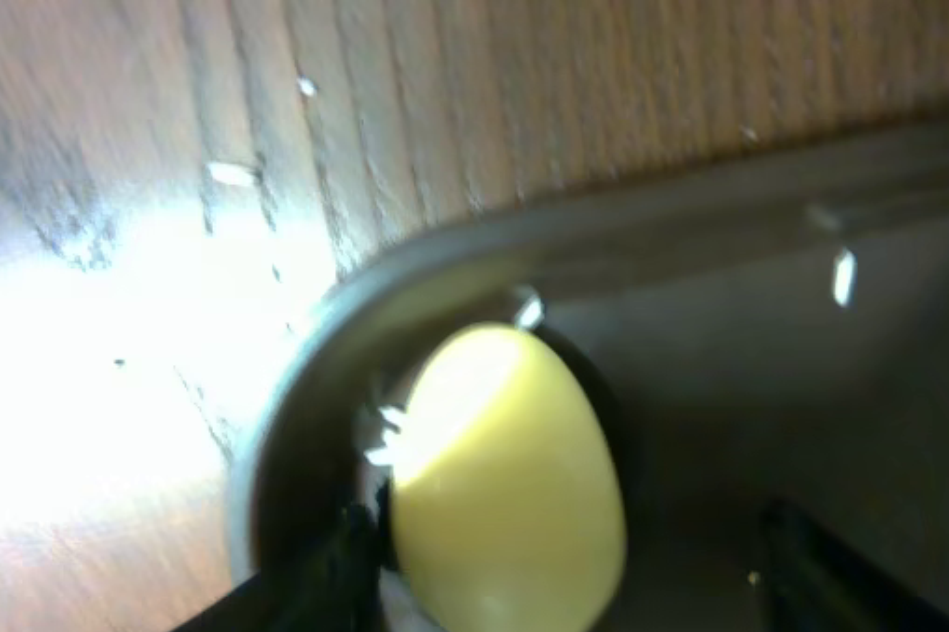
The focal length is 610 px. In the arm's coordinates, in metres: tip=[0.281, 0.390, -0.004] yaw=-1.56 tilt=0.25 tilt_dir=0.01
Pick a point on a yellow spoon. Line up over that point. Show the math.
Yellow spoon: pixel (508, 494)
Spot straight below the gripper: (552, 555)
Gap right in the picture ≈ -0.007 m
Gap up in the picture ≈ 0.013 m
Picture right, in the arm's axes = (cos(yaw), sin(yaw)) = (cos(-1.56), sin(-1.56)) = (0.011, -1.000)
Picture up, in the arm's axes = (-sin(yaw), cos(yaw)) = (1.000, 0.011)
Move = gap right * picture right + gap up * picture up = -0.007 * (0.011, -1.000) + 0.013 * (1.000, 0.011) = (0.013, 0.007) m
Target = tip + move = (0.281, 0.390) + (0.013, 0.007) = (0.294, 0.397) m
Distance to move = sqrt(0.013^2 + 0.007^2) = 0.015 m
Lined up already (within 0.02 m)? 0.015 < 0.02, so yes
